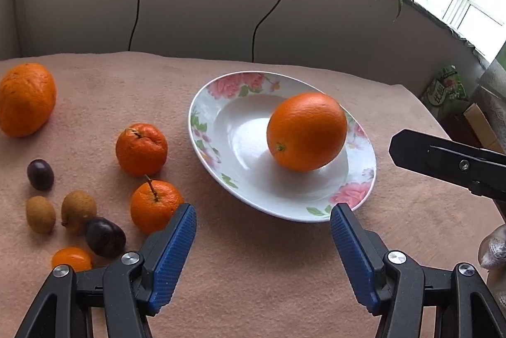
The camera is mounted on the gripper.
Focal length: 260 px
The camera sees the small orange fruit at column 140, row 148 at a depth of 6.5 inches.
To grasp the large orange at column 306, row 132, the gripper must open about 2.5 inches.
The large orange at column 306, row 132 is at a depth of 7.3 inches.
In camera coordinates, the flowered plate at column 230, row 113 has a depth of 9.6 inches.
